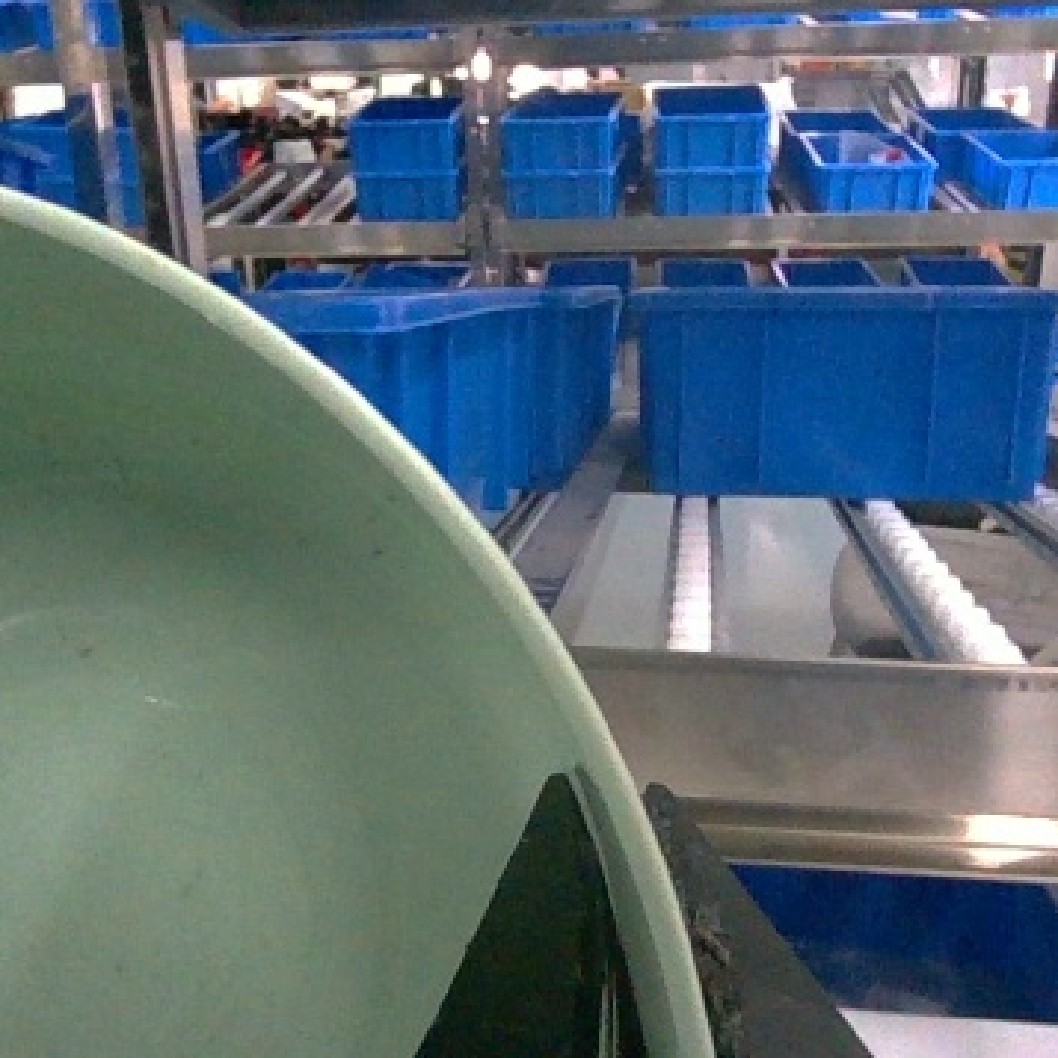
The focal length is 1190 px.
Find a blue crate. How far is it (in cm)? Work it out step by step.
Location: (908, 395)
Endpoints: (641, 394), (1050, 394)
Apparent size = 1050 - 641 = 409 px
Real size ~ 33.1 cm
Distance = focal length * real size / apparent size = 1190 * 33.1 / 409 = 96.3 cm
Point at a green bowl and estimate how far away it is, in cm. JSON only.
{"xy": [51, 727], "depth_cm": 11.7}
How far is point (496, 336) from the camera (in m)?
0.78
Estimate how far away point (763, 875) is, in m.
1.23
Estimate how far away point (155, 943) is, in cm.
11.5
